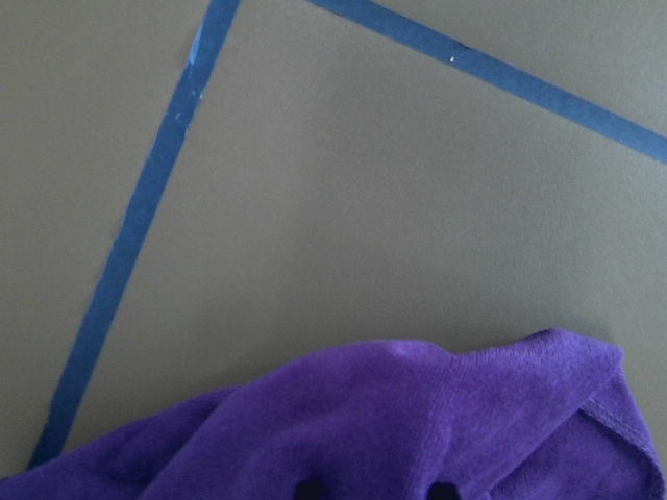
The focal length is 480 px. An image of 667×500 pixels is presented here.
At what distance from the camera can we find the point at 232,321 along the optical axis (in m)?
0.184

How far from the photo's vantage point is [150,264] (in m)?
0.179

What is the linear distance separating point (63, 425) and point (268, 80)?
0.149m

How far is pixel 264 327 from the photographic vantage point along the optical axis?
0.185m

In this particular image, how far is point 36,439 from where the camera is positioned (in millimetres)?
177

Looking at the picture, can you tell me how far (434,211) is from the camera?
191 mm

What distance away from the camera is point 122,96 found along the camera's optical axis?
0.176 meters

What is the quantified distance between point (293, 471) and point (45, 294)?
110mm

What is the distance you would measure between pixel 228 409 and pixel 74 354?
0.066 m

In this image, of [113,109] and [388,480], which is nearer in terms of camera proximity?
[388,480]

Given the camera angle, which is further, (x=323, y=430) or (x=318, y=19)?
(x=318, y=19)

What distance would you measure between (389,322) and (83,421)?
120mm

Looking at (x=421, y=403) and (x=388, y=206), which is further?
(x=388, y=206)

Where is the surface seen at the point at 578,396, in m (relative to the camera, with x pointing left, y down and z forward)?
(-0.088, 0.053, 0.174)

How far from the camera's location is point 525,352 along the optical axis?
0.173 metres

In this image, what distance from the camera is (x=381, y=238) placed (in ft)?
0.621

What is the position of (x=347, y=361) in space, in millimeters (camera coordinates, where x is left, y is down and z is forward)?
(-4, 38, 162)

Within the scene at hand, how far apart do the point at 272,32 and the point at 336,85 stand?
0.101 ft

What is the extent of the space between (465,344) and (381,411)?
6.0cm

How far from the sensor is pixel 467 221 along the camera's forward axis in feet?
0.633

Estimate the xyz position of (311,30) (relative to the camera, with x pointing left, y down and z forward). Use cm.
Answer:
(0.9, -8.3, 18.3)
